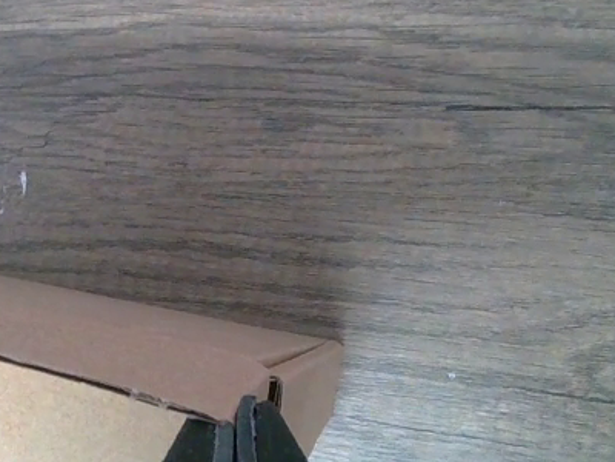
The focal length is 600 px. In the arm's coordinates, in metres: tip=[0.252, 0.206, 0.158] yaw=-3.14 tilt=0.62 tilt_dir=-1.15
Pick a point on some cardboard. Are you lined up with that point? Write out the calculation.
Cardboard: pixel (57, 387)
Where the gripper would land if lowered straight down: (233, 438)
Gap right in the picture ~ -0.034 m
Gap up in the picture ~ 0.006 m
Picture right, in the arm's axes = (cos(yaw), sin(yaw)) = (cos(-3.14), sin(-3.14)) = (-1.000, -0.002)
Picture up, in the arm's axes = (-sin(yaw), cos(yaw)) = (0.002, -1.000)
Move = gap right * picture right + gap up * picture up = -0.034 * (-1.000, -0.002) + 0.006 * (0.002, -1.000) = (0.034, -0.006) m
Goal = tip + move = (0.252, 0.206) + (0.034, -0.006) = (0.286, 0.200) m
Length of the move = sqrt(0.034**2 + (-0.006)**2) = 0.035 m
Lined up (within 0.02 m)? 0.035 >= 0.02, so no
